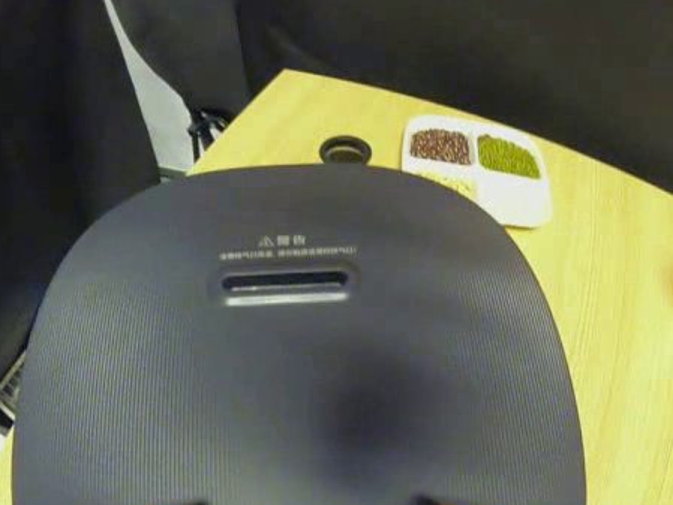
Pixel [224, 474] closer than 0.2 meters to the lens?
Yep.

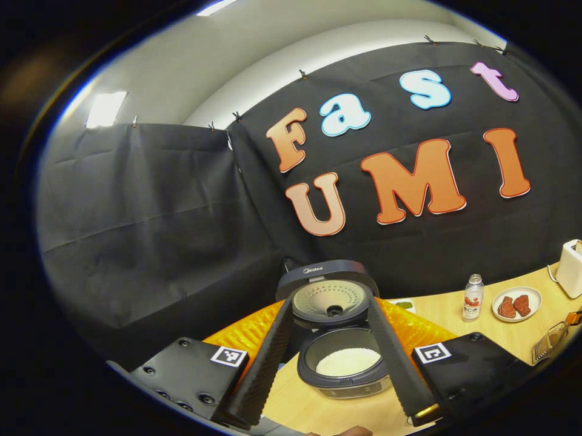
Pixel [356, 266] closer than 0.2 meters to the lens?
Nope.

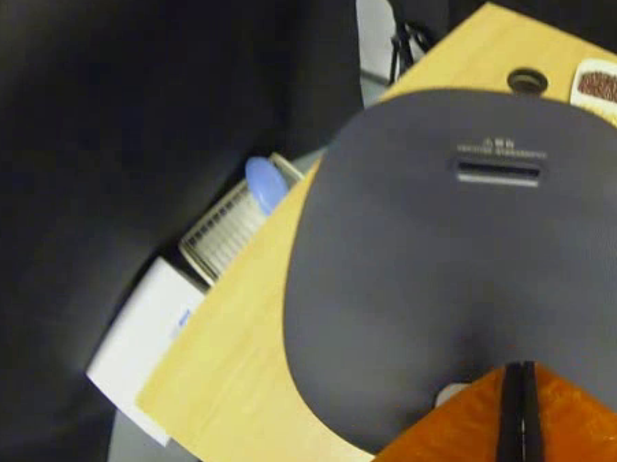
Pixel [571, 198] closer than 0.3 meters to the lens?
Yep.

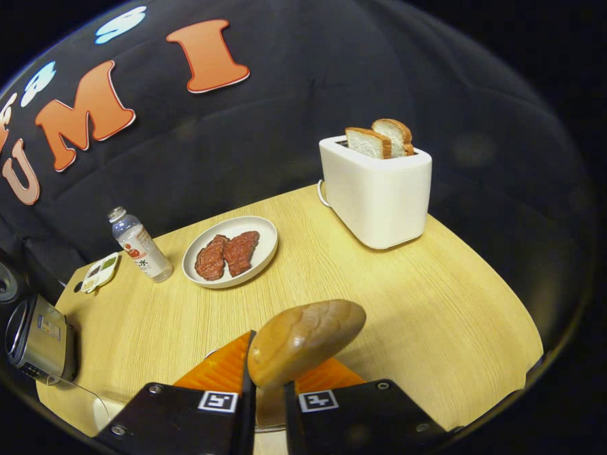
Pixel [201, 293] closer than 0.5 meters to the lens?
Yep.

